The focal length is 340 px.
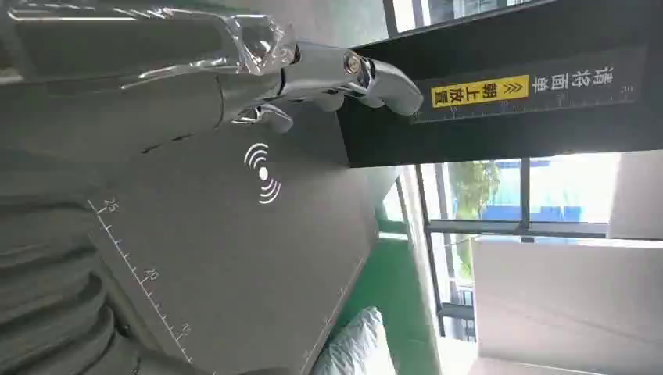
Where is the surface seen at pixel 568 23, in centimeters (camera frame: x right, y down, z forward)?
(20.1, -14.1, 28.3)

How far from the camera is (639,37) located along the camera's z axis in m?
0.268

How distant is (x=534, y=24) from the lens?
0.295 metres

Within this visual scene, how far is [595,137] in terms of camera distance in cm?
31.1

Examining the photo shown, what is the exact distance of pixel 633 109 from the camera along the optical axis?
0.290m

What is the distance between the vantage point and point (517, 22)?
30.0cm

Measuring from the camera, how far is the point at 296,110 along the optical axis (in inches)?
14.21

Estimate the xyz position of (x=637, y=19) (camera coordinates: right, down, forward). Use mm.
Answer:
(241, -134, 264)

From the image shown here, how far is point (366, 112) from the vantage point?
409mm

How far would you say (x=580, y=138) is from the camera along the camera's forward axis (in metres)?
0.317

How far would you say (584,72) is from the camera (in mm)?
293
